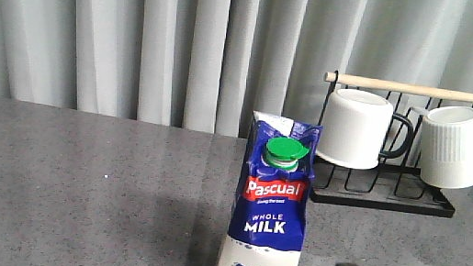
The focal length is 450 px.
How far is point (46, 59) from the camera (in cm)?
76.8
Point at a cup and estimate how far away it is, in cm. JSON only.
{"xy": [358, 116], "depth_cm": 59.3}
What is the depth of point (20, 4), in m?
0.703
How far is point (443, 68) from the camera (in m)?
0.742
